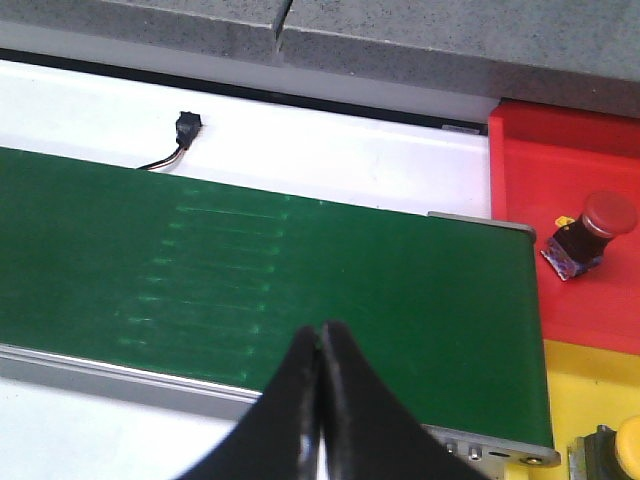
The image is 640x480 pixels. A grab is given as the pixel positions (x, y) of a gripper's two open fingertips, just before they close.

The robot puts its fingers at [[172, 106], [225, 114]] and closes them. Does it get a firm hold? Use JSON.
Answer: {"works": false, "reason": "misses"}

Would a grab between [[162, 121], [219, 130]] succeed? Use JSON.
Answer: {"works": true}

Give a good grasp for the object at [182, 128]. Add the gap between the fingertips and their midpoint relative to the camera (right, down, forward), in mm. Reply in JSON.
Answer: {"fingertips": [[159, 124], [219, 134]], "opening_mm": 62, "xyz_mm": [-129, -99, 498]}

